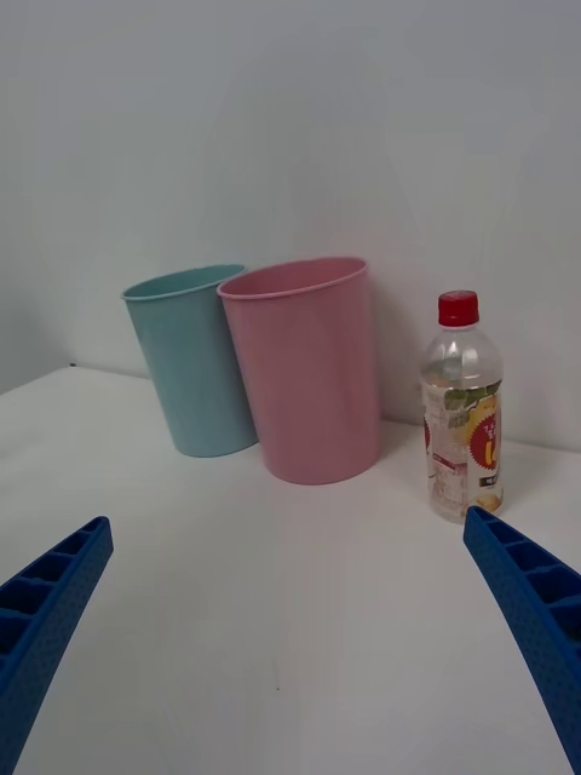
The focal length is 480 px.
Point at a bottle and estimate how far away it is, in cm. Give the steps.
Pixel: (462, 418)
Edge pixels: (424, 407), (500, 407)
Size in pixels = 500 - 424 = 76 px
Physical size ≈ 6.2 cm
Distance = focal length * physical size / size in pixels = 480 * 6.2 / 76 = 39.2 cm
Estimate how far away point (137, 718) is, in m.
0.32
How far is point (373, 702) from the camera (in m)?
0.30
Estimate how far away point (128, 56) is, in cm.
63.6
